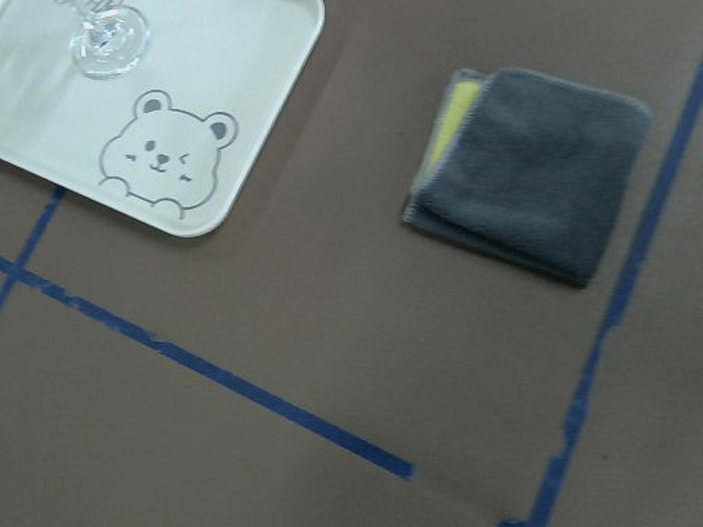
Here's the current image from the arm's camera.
**Tell me if the dark grey cloth at pixel 526,185 would slide into a 9 cm opening without touching the sides. Yes or no?**
no

**what depth is the dark grey cloth at pixel 526,185 at
[cm] Number only.**
40.9

